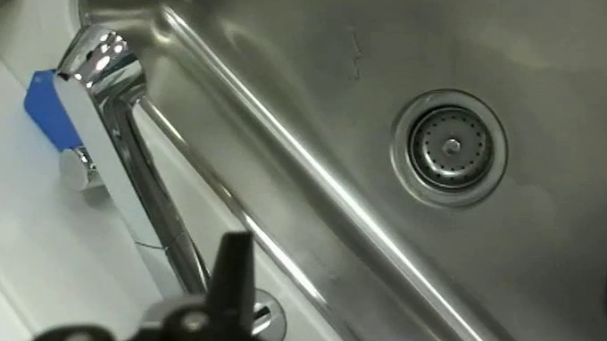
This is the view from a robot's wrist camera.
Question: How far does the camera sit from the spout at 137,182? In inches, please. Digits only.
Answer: 18

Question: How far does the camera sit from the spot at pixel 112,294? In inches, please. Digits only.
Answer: 24

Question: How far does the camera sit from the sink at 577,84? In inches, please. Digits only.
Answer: 22

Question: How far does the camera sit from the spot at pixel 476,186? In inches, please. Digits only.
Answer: 25

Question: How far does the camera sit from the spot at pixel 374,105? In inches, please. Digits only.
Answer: 26

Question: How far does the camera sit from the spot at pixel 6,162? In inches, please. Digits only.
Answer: 25

